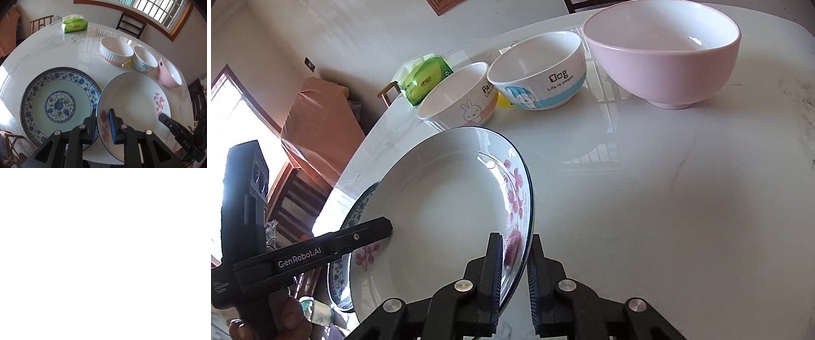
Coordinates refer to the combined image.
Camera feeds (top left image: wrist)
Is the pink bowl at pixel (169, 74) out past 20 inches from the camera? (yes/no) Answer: No.
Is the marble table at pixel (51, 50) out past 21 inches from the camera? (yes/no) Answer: No.
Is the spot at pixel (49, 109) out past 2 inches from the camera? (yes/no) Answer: Yes.
